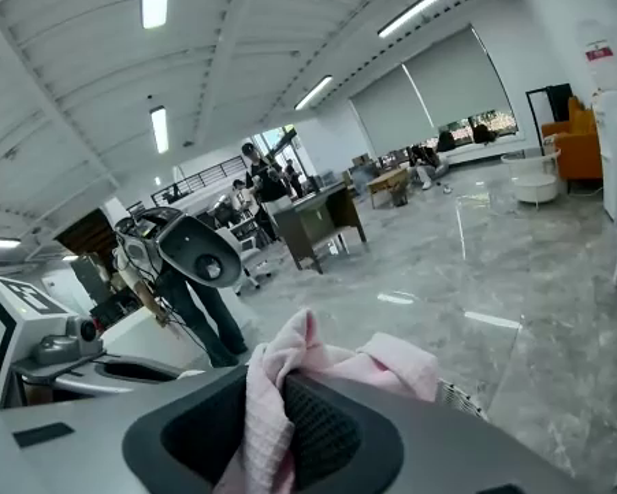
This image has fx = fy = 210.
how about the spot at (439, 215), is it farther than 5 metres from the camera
no

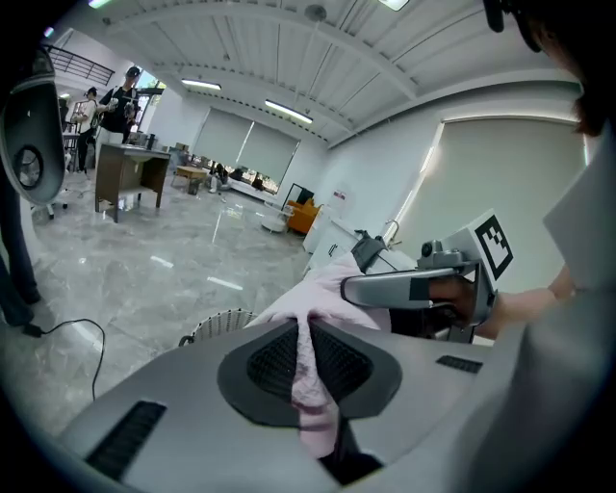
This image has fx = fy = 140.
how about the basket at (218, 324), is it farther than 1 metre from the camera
no

